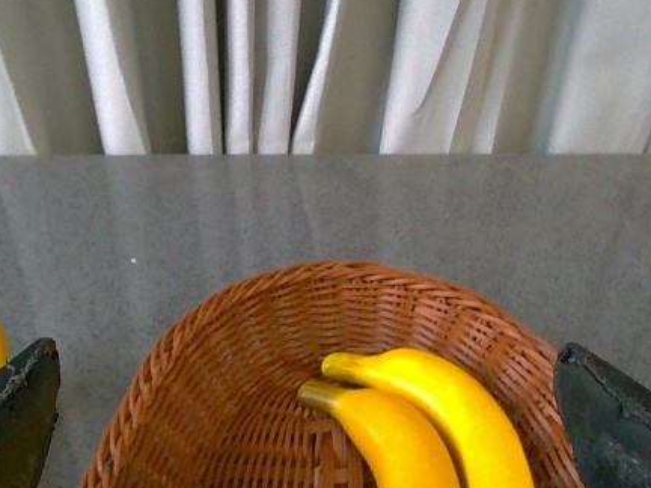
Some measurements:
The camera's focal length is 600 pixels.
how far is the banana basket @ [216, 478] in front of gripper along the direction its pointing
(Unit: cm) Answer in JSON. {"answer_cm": 14.0}
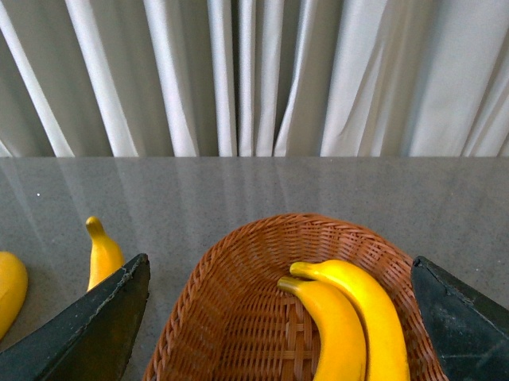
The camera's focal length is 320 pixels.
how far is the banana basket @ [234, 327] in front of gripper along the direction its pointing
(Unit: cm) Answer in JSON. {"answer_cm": 14.0}
